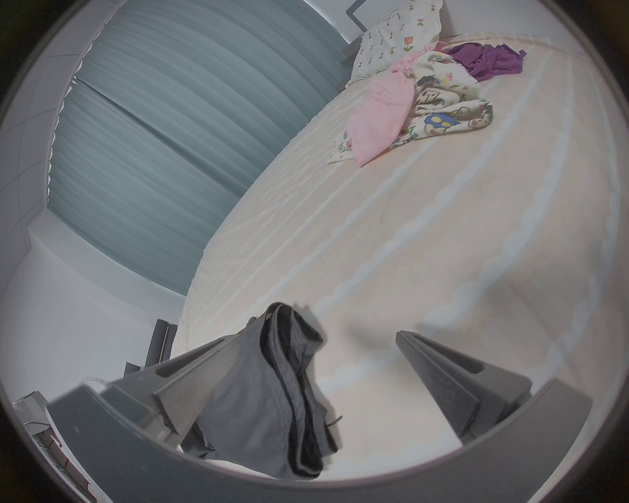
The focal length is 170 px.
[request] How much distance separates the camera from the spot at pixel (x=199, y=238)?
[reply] 1.608m
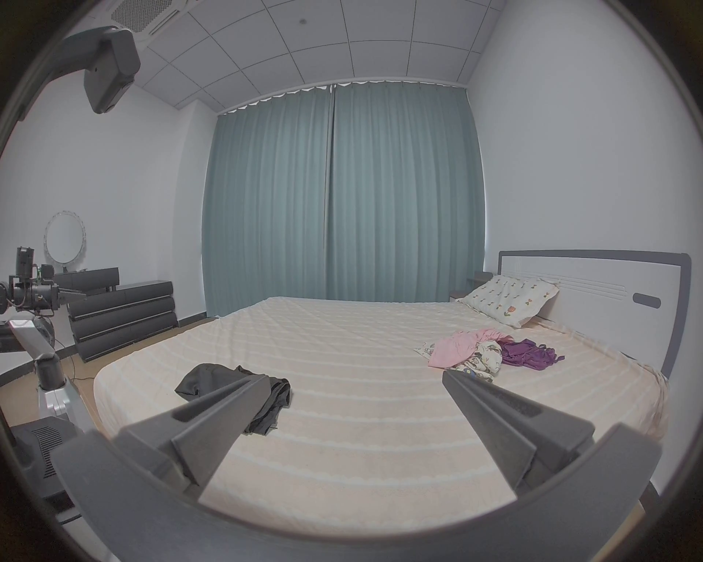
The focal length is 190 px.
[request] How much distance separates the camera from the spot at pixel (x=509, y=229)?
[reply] 1.267m
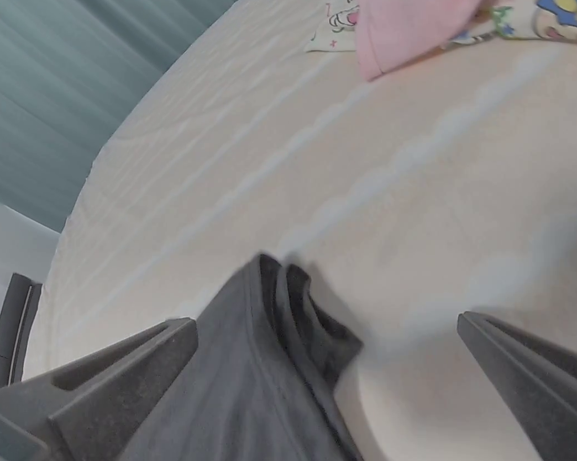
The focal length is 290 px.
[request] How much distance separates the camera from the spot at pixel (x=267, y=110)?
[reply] 0.262m
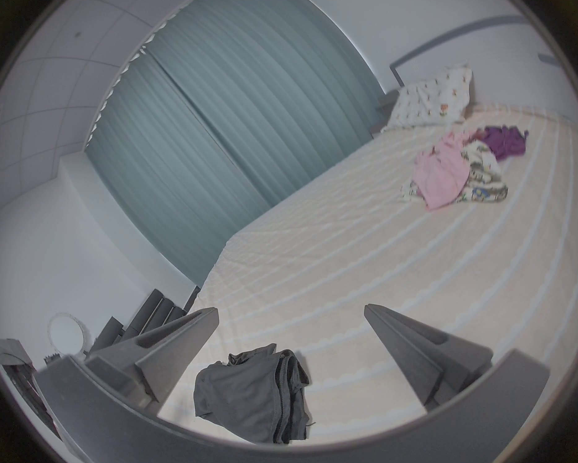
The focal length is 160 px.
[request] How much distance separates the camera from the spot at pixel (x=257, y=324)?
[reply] 0.413m
